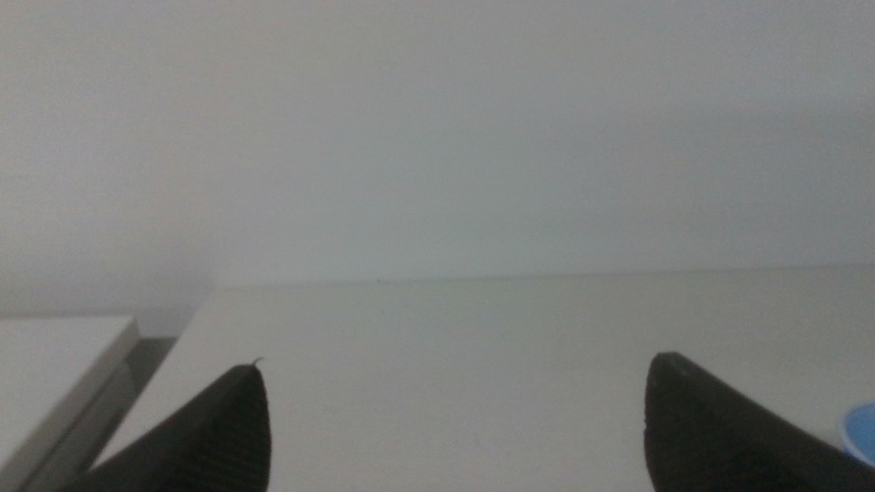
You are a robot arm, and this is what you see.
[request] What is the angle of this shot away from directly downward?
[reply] 68°
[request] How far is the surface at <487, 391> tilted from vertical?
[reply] 90°
